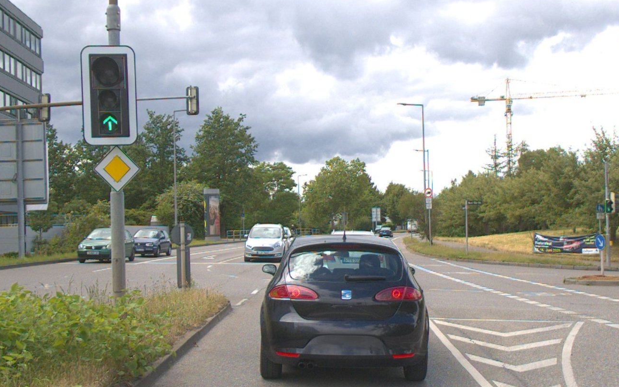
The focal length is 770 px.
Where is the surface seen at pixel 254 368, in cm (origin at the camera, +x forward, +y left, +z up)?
(859, 62, -186)

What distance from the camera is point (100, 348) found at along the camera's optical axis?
717 cm

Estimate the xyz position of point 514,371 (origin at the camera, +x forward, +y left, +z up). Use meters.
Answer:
(8.43, -2.27, -1.87)

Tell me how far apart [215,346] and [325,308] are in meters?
3.41

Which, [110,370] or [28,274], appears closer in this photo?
[110,370]

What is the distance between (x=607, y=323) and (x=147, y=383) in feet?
27.7

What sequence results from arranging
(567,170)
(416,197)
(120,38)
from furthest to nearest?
(416,197), (567,170), (120,38)

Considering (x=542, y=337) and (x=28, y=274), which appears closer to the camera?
(x=542, y=337)

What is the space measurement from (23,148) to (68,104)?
705 centimetres

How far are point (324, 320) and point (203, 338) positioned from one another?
392cm

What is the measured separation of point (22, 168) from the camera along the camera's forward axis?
109ft

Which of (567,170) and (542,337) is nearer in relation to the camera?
(542,337)

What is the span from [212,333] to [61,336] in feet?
15.8

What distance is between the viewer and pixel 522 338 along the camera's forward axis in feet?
36.0

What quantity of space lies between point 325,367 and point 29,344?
8.48ft

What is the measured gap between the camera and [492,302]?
16.4m

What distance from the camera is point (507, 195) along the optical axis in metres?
63.7

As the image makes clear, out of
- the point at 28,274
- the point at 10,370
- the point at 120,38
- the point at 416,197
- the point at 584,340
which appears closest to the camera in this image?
the point at 10,370

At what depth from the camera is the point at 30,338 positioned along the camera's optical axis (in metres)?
6.75

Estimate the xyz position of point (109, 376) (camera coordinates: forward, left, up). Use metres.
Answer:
(6.68, 1.74, -1.51)

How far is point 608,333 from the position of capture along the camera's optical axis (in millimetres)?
11416

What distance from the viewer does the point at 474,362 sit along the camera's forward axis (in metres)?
9.04

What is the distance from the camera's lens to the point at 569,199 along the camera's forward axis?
4681cm
